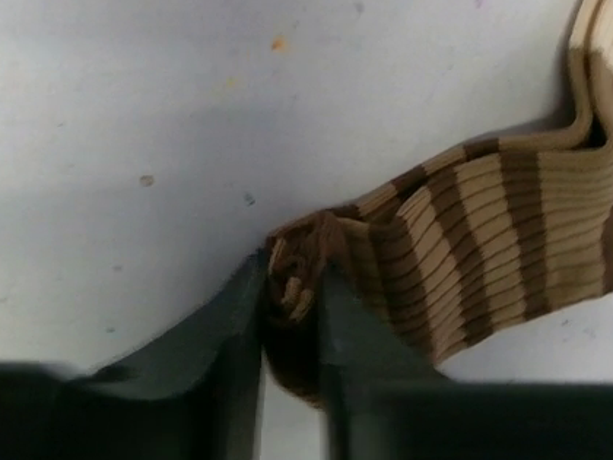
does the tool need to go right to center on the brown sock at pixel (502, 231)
yes

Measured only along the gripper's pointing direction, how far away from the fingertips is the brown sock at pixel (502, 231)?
That'd be 2.3 centimetres.

